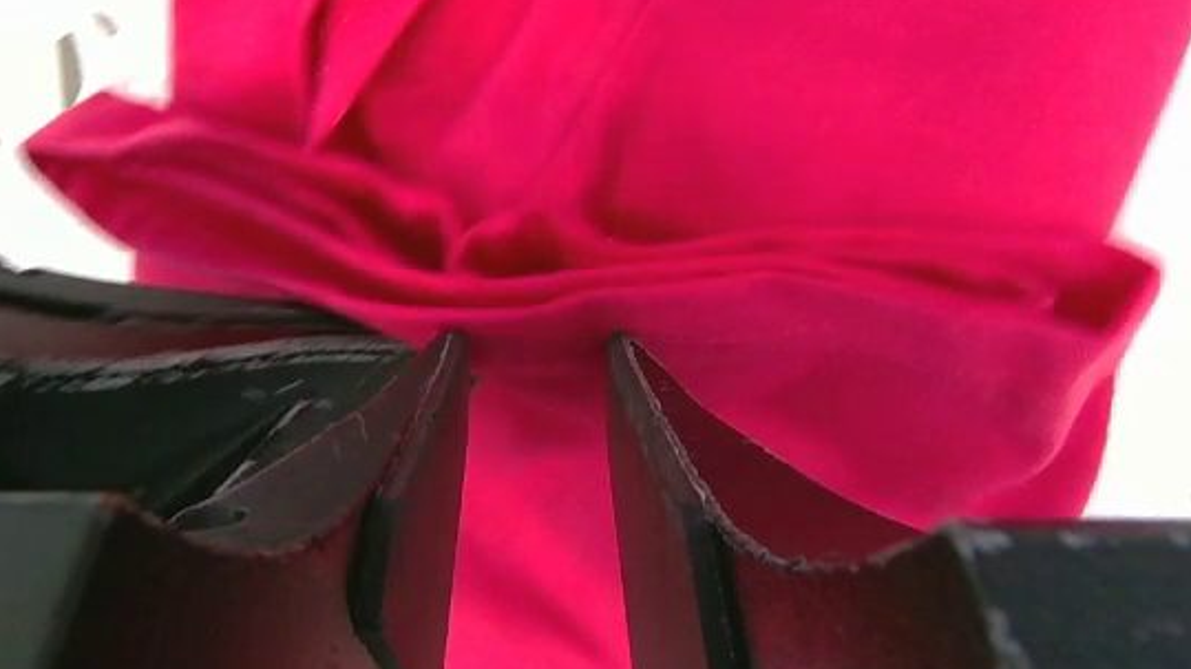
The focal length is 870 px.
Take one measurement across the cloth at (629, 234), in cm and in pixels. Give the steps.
True size ≈ 18.3 cm
Endpoints: (116, 234), (1105, 234)
Size in the image = 1105 - 116 = 989 px
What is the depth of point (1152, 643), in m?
0.031
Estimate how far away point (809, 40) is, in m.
0.139
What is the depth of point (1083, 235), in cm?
13.4
